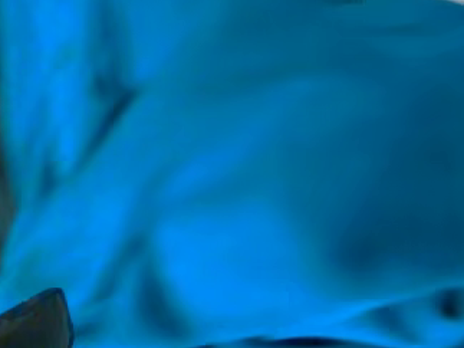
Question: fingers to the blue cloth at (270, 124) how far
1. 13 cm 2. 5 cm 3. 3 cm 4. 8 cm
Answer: 1

